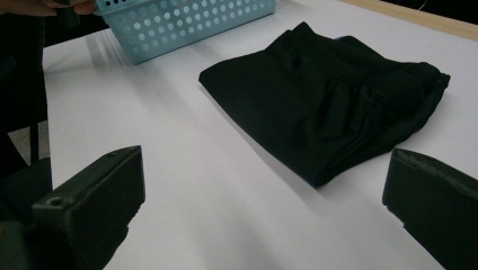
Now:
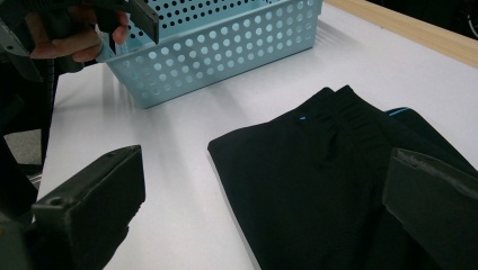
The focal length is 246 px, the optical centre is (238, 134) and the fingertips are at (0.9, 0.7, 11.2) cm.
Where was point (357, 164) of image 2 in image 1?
[315, 70]
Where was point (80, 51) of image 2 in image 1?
[80, 3]
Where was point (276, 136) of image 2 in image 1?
[253, 62]
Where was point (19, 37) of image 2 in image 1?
out of view
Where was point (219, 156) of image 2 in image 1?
[209, 80]
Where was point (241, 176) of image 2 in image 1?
[229, 88]
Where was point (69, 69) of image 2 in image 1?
[67, 23]
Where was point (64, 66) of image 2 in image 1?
[64, 19]
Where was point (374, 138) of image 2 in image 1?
[325, 53]
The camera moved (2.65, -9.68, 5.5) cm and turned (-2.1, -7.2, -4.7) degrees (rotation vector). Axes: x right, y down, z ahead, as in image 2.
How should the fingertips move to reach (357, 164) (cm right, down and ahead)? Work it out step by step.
In image 1: (315, 70)
Lens distortion: small
With the camera's turn undone = (315, 70) rotated by (2.1, 7.2, 4.7) degrees = (357, 65)
Parallax in y = 65 - 164 = -99 px
Pixels from centre = 65 - 134 = -69 px
Depth = (focal length · move down - pixels from centre · move ahead) / parallax = (246 · (-9.68) - (-69) · 5.5) / (-99) = (-2381.28 - (-379.5)) / (-99) = -2001.78 / (-99) = 20.2 cm
Right of the camera = (x - centre x) · depth / focal length = (357 - 238) · 20.2 / 246 = 9.8 cm
Down from the camera = (y - centre y) · depth / focal length = (164 - 134) · 20.2 / 246 = 2.5 cm
Offset = (right, down, depth) - fingertips = (9.8, 2.5, 20.2) - (0.9, 0.7, 11.2) = (8.9, 1.8, 9.0) cm
Between the fingers? no
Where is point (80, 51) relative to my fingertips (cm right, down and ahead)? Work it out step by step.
In image 1: (80, 3)
Lens distortion: small
With the camera's turn undone = (80, 3) rotated by (2.1, 7.2, 4.7) degrees = (129, -10)
Parallax in y = -10 - 51 = -61 px
Pixels from centre = -10 - 134 = -144 px
Depth = (focal length · move down - pixels from centre · move ahead) / parallax = (246 · (-9.68) - (-144) · 5.5) / (-61) = (-2381.28 - (-792)) / (-61) = -1589.28 / (-61) = 26.1 cm
Right of the camera ≈ -17.0 cm
Down from the camera ≈ -9.0 cm
Offset = (right, down, depth) - fingertips = (-17.0, -9.0, 26.1) - (0.9, 0.7, 11.2) = (-17.9, -9.7, 14.9) cm
Between the fingers? no
